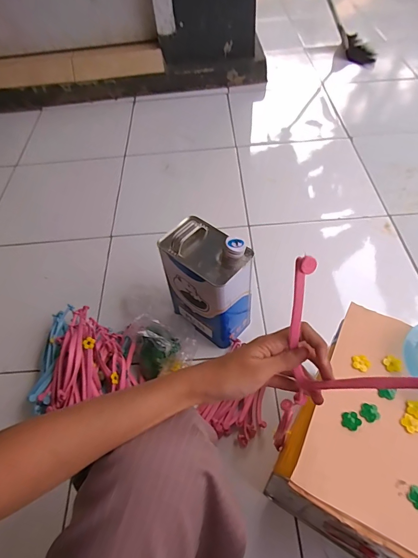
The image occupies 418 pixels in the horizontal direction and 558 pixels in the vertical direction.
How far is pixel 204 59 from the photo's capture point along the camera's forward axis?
1.373m

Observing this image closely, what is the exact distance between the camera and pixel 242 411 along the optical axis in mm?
678

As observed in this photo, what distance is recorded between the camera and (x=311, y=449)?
17.01 inches

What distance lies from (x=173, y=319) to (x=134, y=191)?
0.546m

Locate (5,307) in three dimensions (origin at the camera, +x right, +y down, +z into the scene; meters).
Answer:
(-0.542, 0.077, 0.943)

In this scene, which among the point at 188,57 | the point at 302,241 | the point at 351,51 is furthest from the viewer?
the point at 351,51

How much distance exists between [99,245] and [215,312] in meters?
0.509

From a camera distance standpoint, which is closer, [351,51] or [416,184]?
[416,184]

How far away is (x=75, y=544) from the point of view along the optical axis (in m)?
0.292

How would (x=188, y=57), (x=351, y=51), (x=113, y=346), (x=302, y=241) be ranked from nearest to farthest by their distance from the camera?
(x=113, y=346)
(x=302, y=241)
(x=188, y=57)
(x=351, y=51)

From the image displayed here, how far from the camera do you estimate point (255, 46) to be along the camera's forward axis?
139.9cm

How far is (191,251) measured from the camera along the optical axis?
0.669 meters

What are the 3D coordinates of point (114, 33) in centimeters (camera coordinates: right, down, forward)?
(-37.0, -95.9, 138.0)

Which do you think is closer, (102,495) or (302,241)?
(102,495)

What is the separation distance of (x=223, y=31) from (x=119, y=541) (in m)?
1.548

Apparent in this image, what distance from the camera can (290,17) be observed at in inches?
73.27

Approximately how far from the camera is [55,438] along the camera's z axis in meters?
0.272

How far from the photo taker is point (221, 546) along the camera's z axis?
34.5 cm

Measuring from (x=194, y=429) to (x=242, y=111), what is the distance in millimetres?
1426

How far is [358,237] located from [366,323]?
49.0 centimetres

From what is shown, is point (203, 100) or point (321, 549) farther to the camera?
point (203, 100)

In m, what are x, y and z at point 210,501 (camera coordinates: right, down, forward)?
(0.002, 0.202, 0.321)

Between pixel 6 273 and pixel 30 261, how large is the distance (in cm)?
7.2
